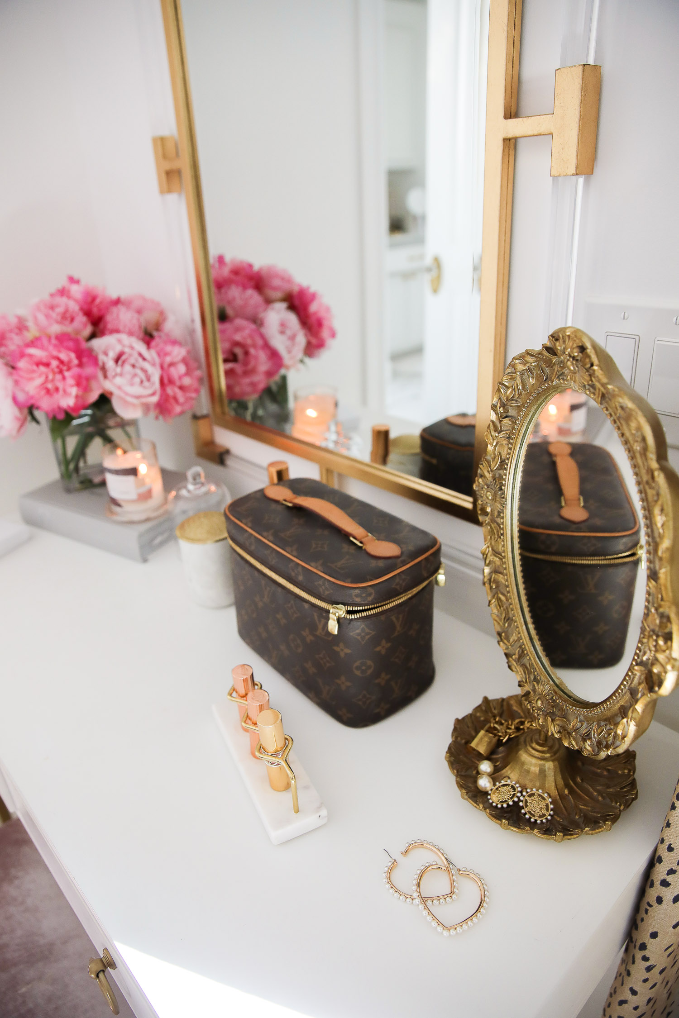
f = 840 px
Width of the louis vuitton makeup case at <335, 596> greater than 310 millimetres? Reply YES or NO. NO
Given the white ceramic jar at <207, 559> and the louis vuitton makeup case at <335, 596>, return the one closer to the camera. The louis vuitton makeup case, I think.
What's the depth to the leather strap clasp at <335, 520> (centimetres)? Roughly 73.7 centimetres from the viewpoint.
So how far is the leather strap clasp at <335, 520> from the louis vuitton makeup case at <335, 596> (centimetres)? Roughly 8.5 centimetres.
